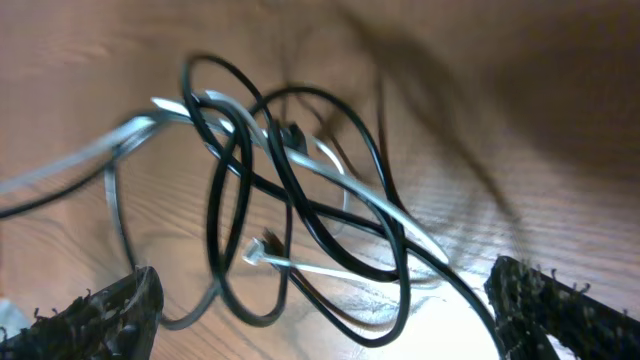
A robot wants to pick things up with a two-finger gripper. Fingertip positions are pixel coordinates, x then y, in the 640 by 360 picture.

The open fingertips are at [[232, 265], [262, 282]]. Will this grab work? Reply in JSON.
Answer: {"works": true}

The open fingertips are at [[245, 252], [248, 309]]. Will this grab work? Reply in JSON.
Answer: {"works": false, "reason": "too_narrow"}

